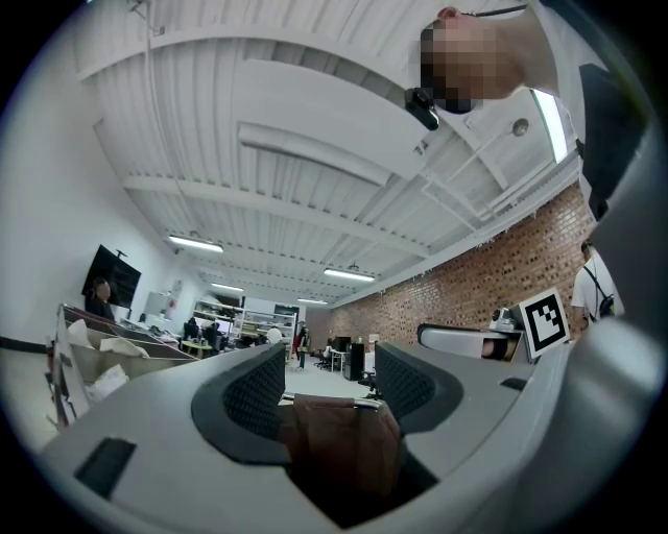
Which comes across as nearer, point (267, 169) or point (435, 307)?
point (267, 169)

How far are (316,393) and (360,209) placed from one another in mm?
3684

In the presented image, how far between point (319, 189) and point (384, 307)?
3237 mm

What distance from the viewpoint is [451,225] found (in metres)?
2.329

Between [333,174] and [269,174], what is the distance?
30.47 inches

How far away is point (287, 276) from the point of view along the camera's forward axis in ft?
15.798

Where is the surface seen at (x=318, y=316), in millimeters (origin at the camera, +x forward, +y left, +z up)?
(5549, 471, -1883)

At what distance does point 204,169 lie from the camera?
150.9 cm

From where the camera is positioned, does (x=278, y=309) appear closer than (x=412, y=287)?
No

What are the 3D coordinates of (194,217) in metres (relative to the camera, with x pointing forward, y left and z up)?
(2.338, 2.568, 0.891)

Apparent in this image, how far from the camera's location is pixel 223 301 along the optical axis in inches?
183.81

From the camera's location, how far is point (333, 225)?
2270 millimetres

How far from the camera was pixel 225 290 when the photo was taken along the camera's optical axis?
4.607m

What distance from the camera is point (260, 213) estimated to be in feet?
7.651

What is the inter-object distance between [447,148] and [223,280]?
6063 millimetres

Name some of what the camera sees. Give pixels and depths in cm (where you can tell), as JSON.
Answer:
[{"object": "rail", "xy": [327, 402], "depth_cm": 36.0}, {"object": "cloth", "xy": [339, 448]}]

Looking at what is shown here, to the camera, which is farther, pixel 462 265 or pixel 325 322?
pixel 325 322

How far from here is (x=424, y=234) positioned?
2642 millimetres
